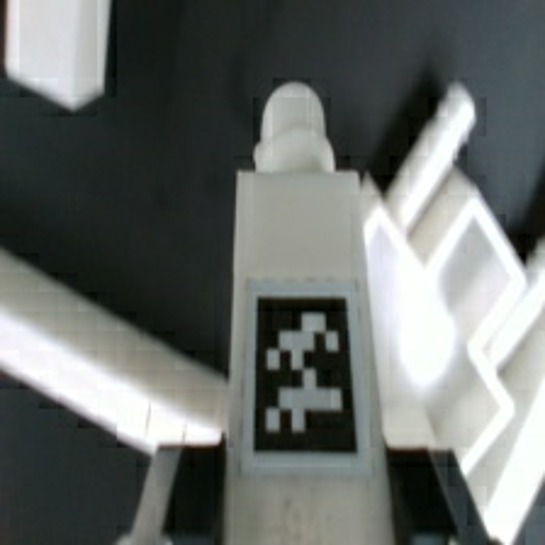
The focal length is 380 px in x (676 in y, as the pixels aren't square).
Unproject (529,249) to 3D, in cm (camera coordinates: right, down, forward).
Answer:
(13.9, -0.6, 21.1)

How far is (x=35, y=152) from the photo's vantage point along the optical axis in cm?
20.9

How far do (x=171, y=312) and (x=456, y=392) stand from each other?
172 mm

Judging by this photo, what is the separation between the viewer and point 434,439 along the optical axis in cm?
23.1

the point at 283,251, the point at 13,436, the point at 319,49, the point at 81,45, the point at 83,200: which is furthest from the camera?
the point at 13,436

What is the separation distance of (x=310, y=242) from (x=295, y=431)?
0.025 metres

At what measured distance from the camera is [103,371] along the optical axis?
20.1 centimetres

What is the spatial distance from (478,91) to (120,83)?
18.2 centimetres

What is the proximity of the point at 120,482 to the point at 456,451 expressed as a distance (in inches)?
8.24

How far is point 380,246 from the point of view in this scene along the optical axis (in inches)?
8.36

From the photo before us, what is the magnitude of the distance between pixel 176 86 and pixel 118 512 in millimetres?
168

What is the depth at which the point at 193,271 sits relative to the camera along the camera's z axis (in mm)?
221

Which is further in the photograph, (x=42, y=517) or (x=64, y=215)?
(x=42, y=517)

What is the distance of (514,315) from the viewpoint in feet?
0.665

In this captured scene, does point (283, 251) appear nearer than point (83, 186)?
Yes

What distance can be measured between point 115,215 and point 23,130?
0.053m

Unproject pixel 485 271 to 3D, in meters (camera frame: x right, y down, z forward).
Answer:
(0.112, 0.001, 0.207)

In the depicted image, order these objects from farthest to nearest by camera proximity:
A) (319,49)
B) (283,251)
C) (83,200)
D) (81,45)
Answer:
(83,200), (319,49), (81,45), (283,251)

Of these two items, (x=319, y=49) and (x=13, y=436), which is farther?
(x=13, y=436)

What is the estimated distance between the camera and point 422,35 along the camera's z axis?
18.9cm

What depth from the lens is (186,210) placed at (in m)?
0.213

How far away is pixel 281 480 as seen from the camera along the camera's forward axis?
0.069 m

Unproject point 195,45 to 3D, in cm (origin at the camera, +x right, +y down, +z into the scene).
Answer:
(-4.1, -6.3, 19.4)
